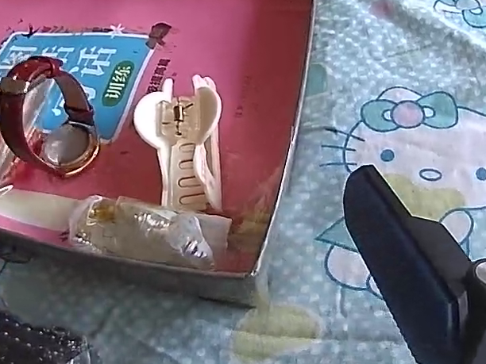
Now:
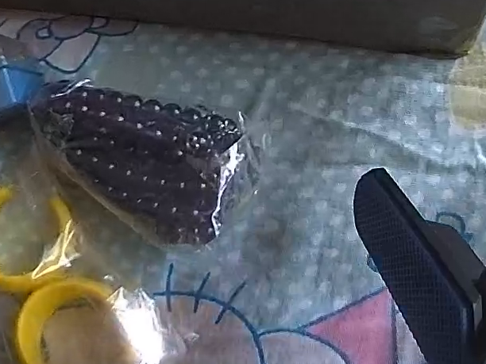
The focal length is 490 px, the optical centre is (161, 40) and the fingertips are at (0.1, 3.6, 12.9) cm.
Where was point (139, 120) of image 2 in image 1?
[17, 335]
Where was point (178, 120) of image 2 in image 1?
[41, 338]
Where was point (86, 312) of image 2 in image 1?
out of view
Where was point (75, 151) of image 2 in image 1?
out of view
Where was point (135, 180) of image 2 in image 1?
out of view
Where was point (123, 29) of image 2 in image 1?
[23, 258]
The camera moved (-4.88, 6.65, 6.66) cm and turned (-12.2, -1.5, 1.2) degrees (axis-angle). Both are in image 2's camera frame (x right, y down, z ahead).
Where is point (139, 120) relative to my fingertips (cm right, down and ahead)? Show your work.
Match in image 1: (17, 335)
Lens distortion: too large to triangulate
Estimated depth: about 13.4 cm
Right of the camera = (x - centre x) * depth / focal length = (139 - 161) * 13.4 / 490 = -0.6 cm
Down from the camera = (y - centre y) * depth / focal length = (120 - 40) * 13.4 / 490 = 2.2 cm
Offset = (right, down, depth) - fingertips = (-0.6, 2.2, 13.4) - (0.1, 3.6, 12.9) = (-0.7, -1.4, 0.5) cm
Between the fingers? maybe
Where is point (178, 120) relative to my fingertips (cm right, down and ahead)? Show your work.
Match in image 1: (41, 338)
Lens distortion: too large to triangulate
Estimated depth: about 13.3 cm
Right of the camera = (x - centre x) * depth / focal length = (178 - 161) * 13.3 / 490 = 0.5 cm
Down from the camera = (y - centre y) * depth / focal length = (120 - 40) * 13.3 / 490 = 2.2 cm
Offset = (right, down, depth) - fingertips = (0.5, 2.2, 13.3) - (0.1, 3.6, 12.9) = (0.4, -1.4, 0.4) cm
Between the fingers? maybe
